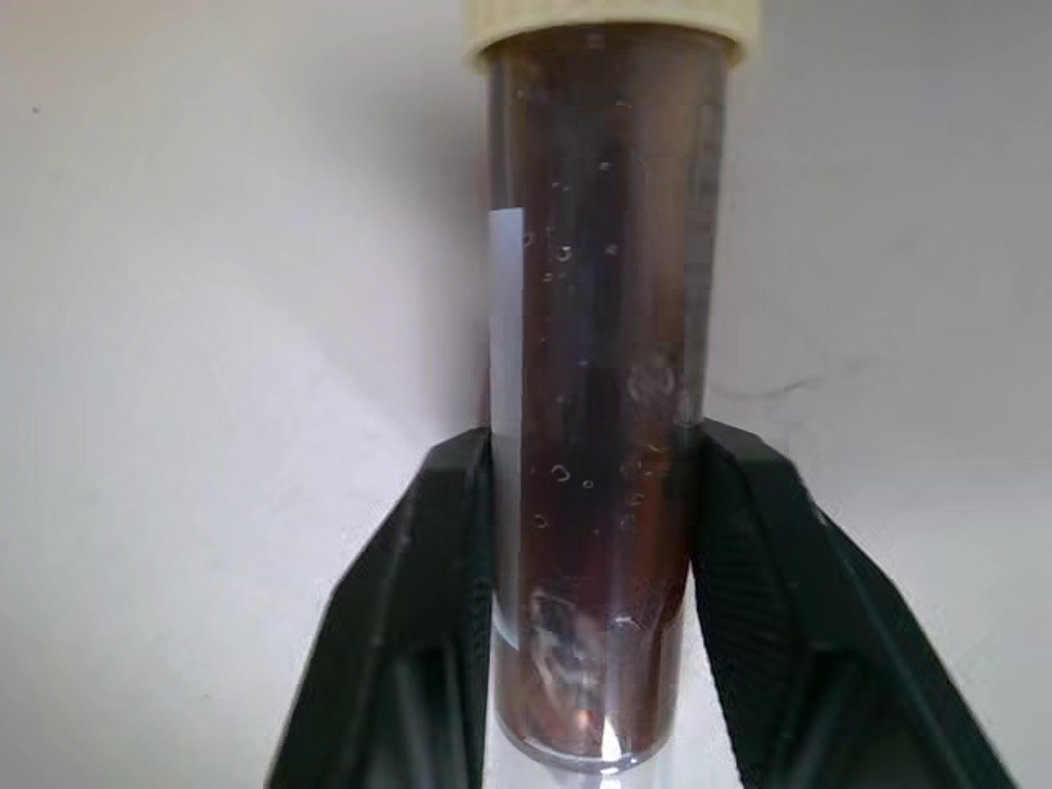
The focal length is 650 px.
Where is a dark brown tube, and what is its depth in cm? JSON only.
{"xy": [609, 110], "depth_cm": 6.5}
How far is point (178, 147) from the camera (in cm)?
9.7
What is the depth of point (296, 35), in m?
0.094
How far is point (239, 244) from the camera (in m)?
0.101
